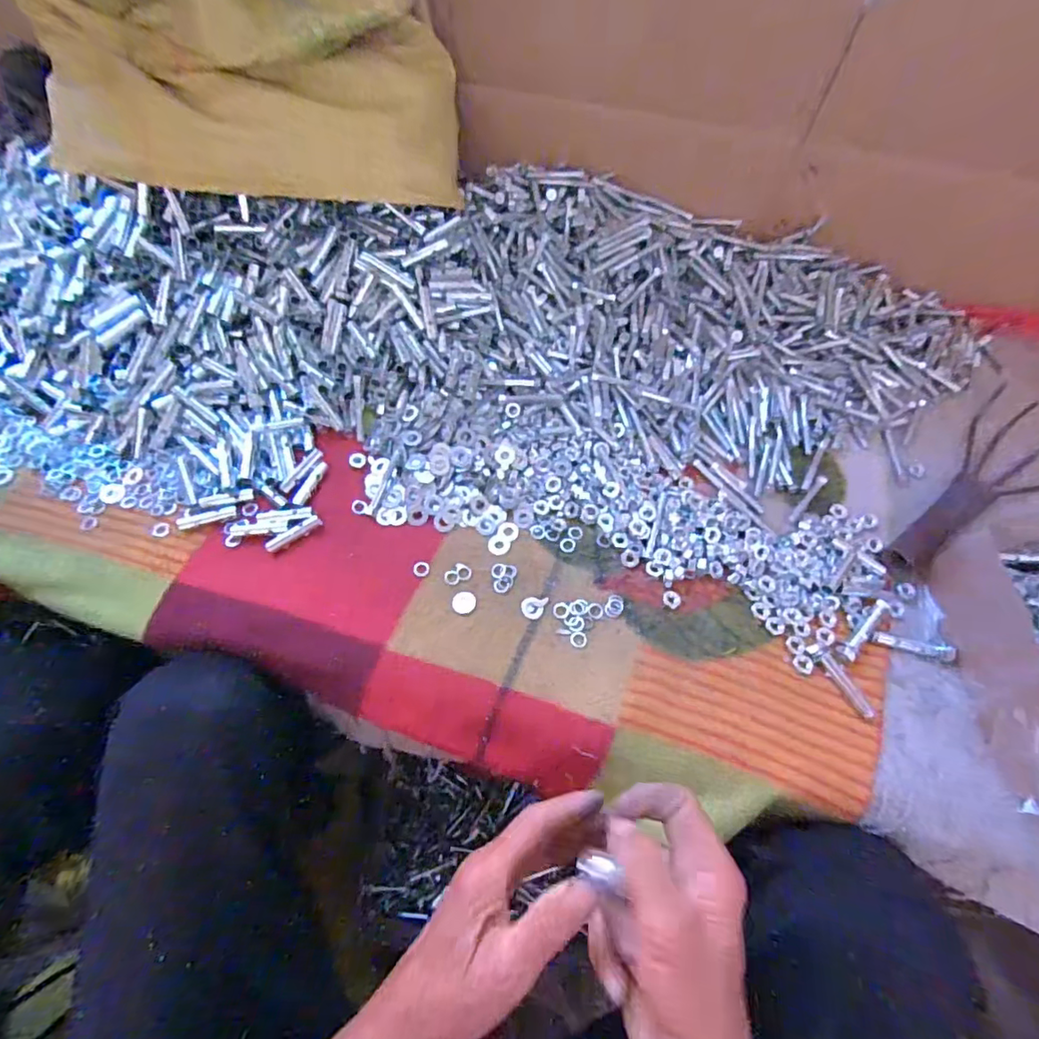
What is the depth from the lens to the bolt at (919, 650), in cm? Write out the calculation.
Edges: (872, 638), (957, 657)
True span parallel to the image plane ≈ 6.4 cm
Span in the image = √((957 - 872)² + (657 - 638)²) = 87 px
Focal length ≈ 550 px
Depth = focal length × true span / span in the image = 550 × 6.4 / 87 = 40.5 cm
